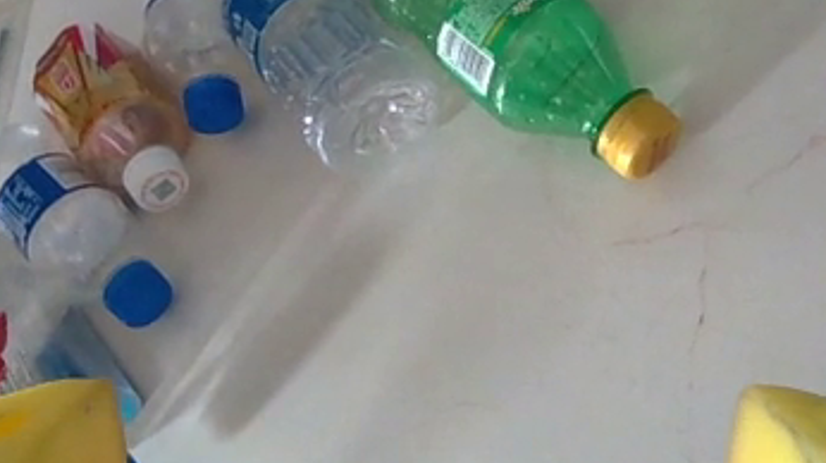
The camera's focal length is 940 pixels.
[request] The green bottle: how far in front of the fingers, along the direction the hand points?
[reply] 261 mm
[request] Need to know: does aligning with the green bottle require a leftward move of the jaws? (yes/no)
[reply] no
